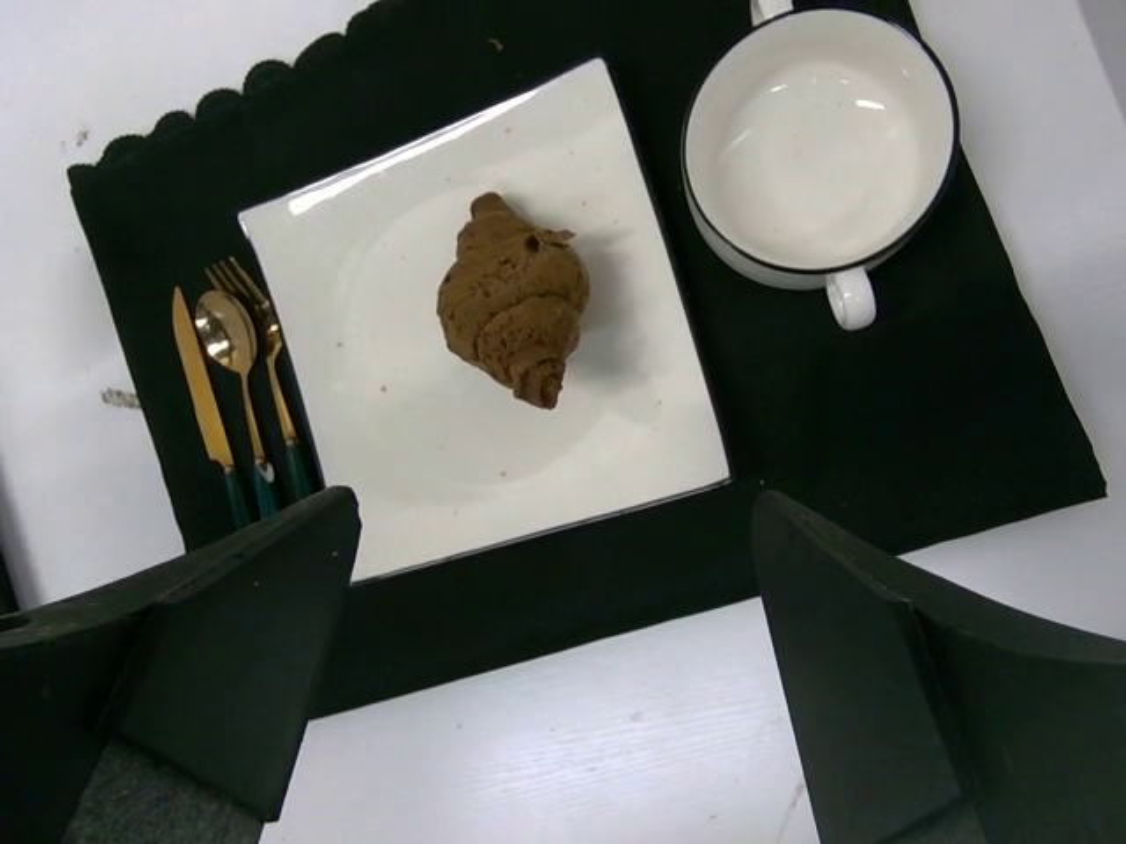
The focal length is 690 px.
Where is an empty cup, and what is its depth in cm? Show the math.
Location: (818, 141)
Edges: (702, 84), (930, 211)
Span in the image = sqrt((930 - 702)**2 + (211 - 84)**2) = 261 px
Actual span ~ 10.5 cm
Distance = focal length * actual span / span in the image = 690 * 10.5 / 261 = 27.8 cm
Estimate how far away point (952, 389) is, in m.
0.306
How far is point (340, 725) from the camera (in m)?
0.398
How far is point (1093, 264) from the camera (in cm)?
30.2
